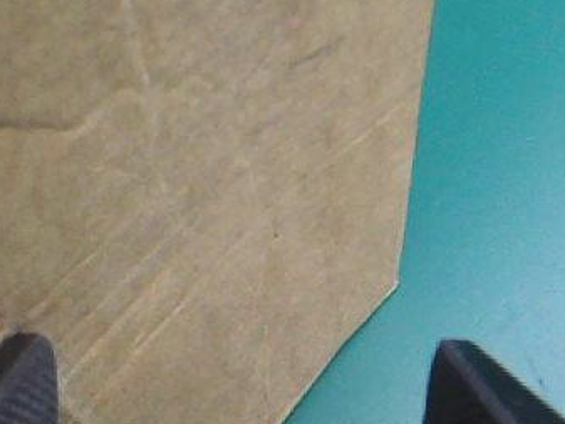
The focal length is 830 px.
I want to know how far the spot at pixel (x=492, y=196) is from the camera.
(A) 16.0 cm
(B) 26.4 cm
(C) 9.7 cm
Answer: B
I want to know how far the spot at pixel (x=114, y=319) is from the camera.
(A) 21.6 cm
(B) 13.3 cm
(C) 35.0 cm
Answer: B
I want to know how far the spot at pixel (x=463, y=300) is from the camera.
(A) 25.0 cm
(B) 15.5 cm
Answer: A
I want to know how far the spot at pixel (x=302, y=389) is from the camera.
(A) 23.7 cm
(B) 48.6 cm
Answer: A
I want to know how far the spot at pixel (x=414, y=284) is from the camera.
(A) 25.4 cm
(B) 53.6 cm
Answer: A
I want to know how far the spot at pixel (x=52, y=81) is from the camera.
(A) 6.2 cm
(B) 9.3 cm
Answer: B
